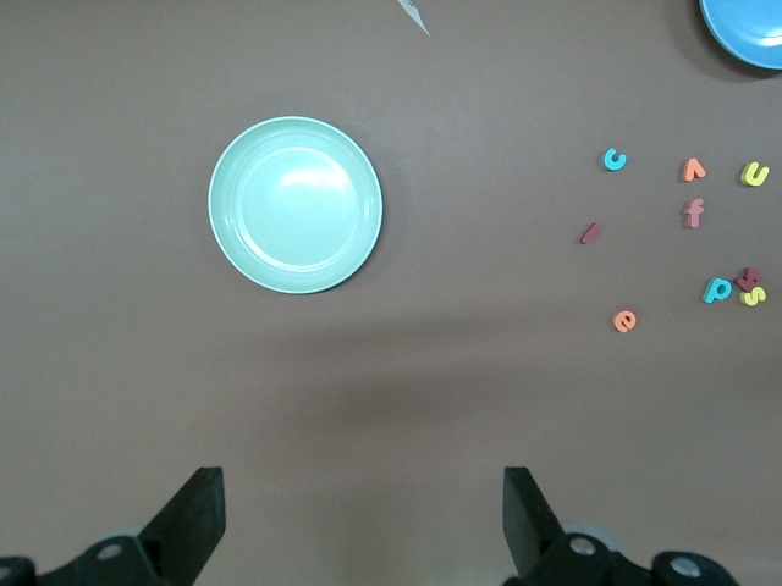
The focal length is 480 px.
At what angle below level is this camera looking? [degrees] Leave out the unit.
81
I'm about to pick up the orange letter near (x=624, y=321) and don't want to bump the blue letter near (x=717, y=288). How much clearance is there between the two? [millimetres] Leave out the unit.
83
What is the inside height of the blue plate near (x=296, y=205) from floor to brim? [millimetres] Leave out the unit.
17
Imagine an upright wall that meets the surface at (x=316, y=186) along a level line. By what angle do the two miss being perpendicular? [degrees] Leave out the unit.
1
